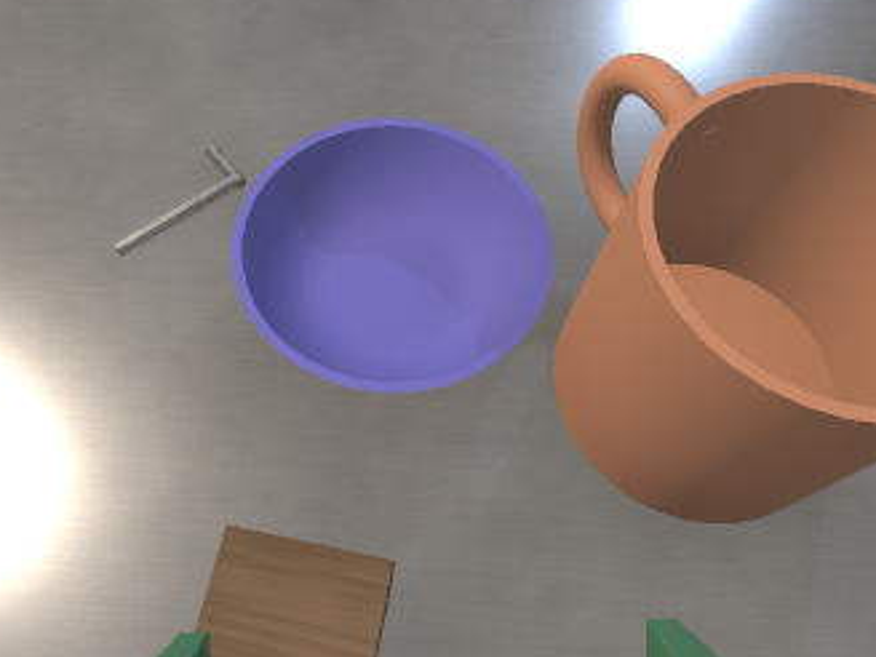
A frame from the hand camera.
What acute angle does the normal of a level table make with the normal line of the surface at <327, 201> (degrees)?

46

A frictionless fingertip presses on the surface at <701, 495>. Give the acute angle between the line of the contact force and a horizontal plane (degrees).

0

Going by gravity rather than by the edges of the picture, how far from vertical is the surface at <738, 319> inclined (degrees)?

90

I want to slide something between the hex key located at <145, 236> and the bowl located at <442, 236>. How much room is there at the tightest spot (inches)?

1.0

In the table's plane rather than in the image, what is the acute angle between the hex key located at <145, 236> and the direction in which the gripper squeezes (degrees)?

37

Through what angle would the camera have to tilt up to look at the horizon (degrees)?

63

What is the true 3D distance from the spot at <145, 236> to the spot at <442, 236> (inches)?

3.7

